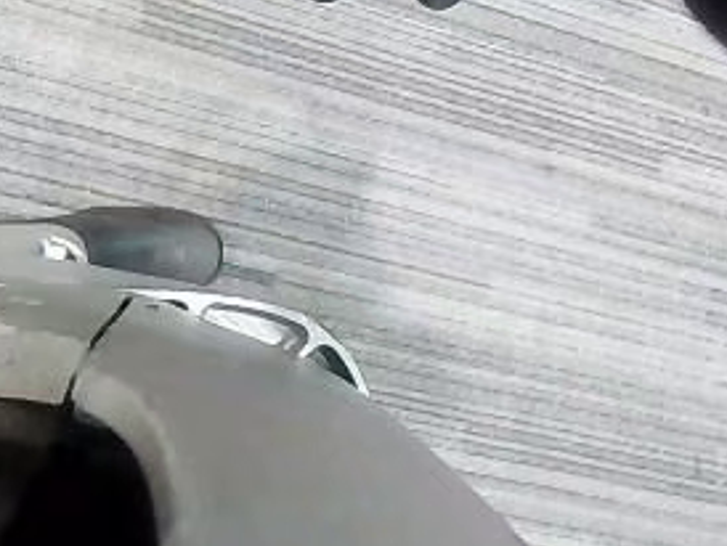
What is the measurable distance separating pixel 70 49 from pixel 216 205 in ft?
0.464

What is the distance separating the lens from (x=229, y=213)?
564mm

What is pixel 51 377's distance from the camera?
0.518 feet

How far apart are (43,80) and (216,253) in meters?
0.161

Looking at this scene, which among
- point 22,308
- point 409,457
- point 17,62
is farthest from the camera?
point 17,62

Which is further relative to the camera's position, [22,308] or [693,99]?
[693,99]

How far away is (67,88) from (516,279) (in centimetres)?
34.4

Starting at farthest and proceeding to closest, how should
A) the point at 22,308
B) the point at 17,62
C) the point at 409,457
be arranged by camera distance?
the point at 17,62 > the point at 22,308 > the point at 409,457

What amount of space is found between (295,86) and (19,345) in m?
0.420

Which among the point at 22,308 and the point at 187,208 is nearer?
the point at 22,308

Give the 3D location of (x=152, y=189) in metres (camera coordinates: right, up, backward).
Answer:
(-0.144, 0.059, -0.555)

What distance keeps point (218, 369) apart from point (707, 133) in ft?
1.850

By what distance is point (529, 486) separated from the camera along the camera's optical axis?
2.037 ft

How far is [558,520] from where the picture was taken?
0.627 meters

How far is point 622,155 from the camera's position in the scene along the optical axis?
0.605m

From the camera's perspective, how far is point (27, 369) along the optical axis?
0.160 m

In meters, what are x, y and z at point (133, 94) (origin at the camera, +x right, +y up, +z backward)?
(-0.156, 0.123, -0.545)

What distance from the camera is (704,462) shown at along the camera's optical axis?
640 mm

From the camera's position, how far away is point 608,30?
23.35 inches

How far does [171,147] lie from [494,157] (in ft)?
0.766

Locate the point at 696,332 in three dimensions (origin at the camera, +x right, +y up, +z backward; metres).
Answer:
(0.263, -0.046, -0.629)

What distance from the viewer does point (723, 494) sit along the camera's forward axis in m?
0.645

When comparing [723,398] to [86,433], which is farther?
[723,398]
